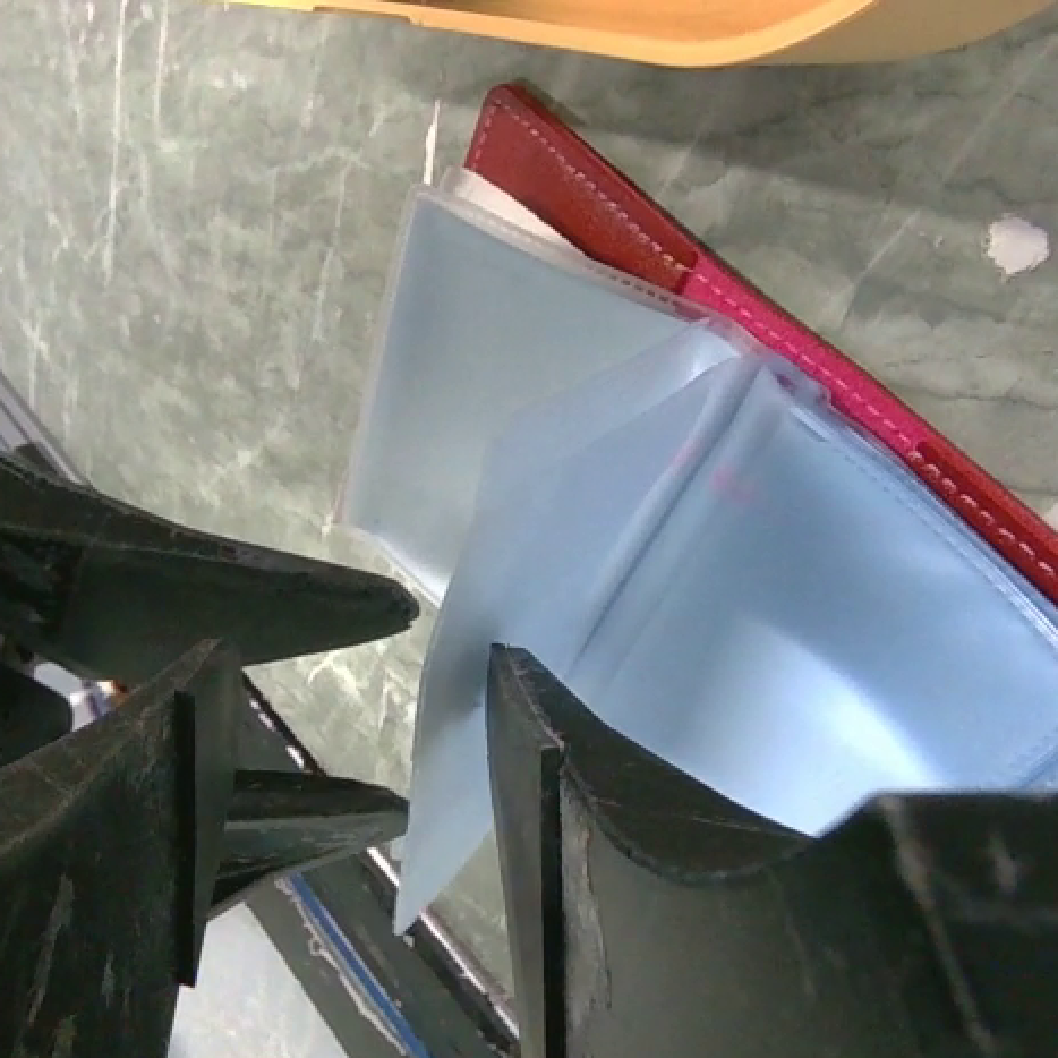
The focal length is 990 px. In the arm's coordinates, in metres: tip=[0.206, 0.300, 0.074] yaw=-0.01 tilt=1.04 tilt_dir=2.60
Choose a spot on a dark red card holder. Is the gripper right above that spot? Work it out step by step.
Dark red card holder: at (533, 157)
Going straight down, the gripper lands at: (569, 590)
Gap right in the image ≈ -0.035 m
Gap up in the image ≈ 0.068 m
Image right, in the arm's axes = (cos(yaw), sin(yaw)) = (cos(-0.01), sin(-0.01)) = (1.000, -0.010)
Image up, in the arm's axes = (-sin(yaw), cos(yaw)) = (0.010, 1.000)
Move = gap right × image right + gap up × image up = -0.035 × (1.000, -0.010) + 0.068 × (0.010, 1.000) = (-0.034, 0.068) m
Goal = tip + move = (0.206, 0.300) + (-0.034, 0.068) = (0.172, 0.368) m
Distance to move = √((-0.034)² + 0.068²) = 0.076 m
Lined up (within 0.02 m)? 0.076 ≥ 0.02, so no
